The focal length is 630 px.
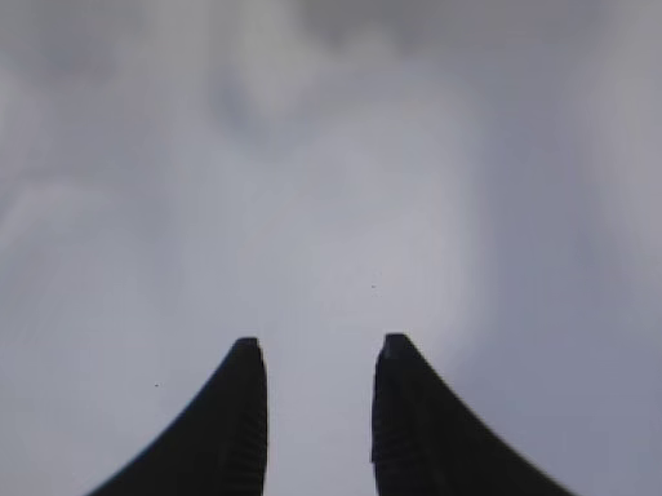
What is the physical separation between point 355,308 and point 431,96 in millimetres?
103

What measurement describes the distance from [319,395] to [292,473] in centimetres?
4.7

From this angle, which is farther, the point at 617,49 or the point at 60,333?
the point at 60,333

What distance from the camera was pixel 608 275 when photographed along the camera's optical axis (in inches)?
11.08

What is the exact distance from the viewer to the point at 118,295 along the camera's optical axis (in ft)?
1.025

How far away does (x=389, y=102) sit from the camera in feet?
0.884

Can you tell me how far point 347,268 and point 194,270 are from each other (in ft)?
0.243

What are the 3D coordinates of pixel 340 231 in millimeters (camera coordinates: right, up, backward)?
(4, 7, -290)

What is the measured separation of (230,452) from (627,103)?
0.238m

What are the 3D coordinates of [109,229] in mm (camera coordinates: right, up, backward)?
(-106, 9, -302)

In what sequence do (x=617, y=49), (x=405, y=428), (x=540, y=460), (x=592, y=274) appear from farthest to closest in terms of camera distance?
(x=540, y=460) → (x=592, y=274) → (x=617, y=49) → (x=405, y=428)

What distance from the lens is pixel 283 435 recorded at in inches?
12.82

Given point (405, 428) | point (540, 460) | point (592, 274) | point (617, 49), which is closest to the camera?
point (405, 428)

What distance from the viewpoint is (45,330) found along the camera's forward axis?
1.059 feet

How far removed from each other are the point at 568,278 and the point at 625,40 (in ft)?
0.333

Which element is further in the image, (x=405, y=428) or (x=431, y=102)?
(x=431, y=102)

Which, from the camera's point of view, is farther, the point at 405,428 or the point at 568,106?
the point at 568,106

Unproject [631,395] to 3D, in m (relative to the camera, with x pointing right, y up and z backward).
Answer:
(0.138, -0.067, -0.297)

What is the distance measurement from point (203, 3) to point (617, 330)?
23.1cm

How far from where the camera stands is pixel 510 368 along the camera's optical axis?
30.0 centimetres

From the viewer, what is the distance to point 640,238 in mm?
275

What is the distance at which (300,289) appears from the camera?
0.301m

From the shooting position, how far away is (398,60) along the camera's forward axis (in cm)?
26.4
